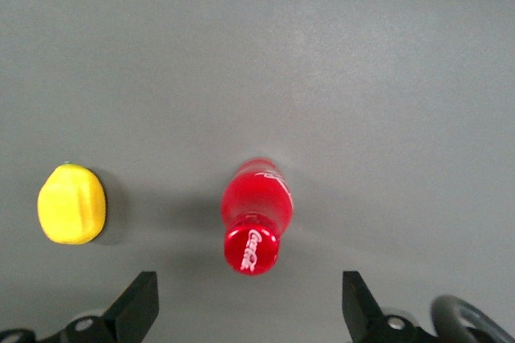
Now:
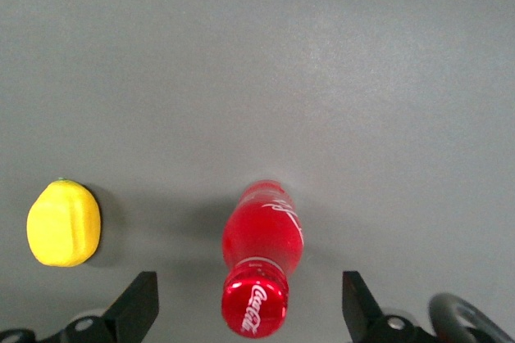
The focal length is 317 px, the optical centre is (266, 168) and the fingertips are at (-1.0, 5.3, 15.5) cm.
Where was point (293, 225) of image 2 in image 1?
[284, 190]
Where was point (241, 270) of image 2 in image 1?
[239, 220]
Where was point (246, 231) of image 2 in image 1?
[242, 194]
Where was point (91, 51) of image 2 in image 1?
[89, 41]
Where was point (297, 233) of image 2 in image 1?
[287, 196]
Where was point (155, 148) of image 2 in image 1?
[154, 131]
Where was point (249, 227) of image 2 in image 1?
[244, 191]
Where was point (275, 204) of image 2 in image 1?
[266, 173]
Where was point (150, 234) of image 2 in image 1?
[152, 214]
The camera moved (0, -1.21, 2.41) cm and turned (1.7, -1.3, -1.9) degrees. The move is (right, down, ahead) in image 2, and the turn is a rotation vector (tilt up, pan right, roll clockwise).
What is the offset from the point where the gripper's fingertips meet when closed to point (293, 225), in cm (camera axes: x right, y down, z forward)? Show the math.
Match in image 1: (284, 190)
Lens distortion: small
Corrected for the turn = (284, 190) rotated by (-1.7, 1.3, 1.9) degrees = (290, 200)
Parallax in y = 200 - 225 = -25 px
Pixels from centre = 200 - 168 = 32 px
Depth = (focal length * move down - pixels from centre * move ahead) / parallax = (317 * (-1.21) - 32 * 2.41) / (-25) = (-383.57 - 77.12) / (-25) = -460.69 / (-25) = 18.4 cm
Right of the camera = (x - centre x) * depth / focal length = (293 - 266) * 18.4 / 317 = 1.6 cm
Down from the camera = (y - centre y) * depth / focal length = (225 - 168) * 18.4 / 317 = 3.3 cm
From the fingertips = (right, down, depth) - fingertips = (1.6, 3.3, 18.4) - (-1.0, 5.3, 15.5) = (2.6, -2.0, 2.9) cm
Between the fingers? no
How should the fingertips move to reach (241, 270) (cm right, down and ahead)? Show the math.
Match in image 1: (239, 220)
Lens distortion: small
Corrected for the turn = (239, 220) rotated by (-1.7, 1.3, 1.9) degrees = (244, 229)
Parallax in y = 229 - 270 = -41 px
Pixels from centre = 229 - 168 = 61 px
Depth = (focal length * move down - pixels from centre * move ahead) / parallax = (317 * (-1.21) - 61 * 2.41) / (-41) = (-383.57 - 147.01) / (-41) = -530.58 / (-41) = 12.9 cm
Right of the camera = (x - centre x) * depth / focal length = (241 - 266) * 12.9 / 317 = -1.0 cm
Down from the camera = (y - centre y) * depth / focal length = (270 - 168) * 12.9 / 317 = 4.2 cm
From the fingertips = (right, down, depth) - fingertips = (-1.0, 4.2, 12.9) - (-1.0, 5.3, 15.5) = (0.0, -1.1, -2.6) cm
Between the fingers? maybe
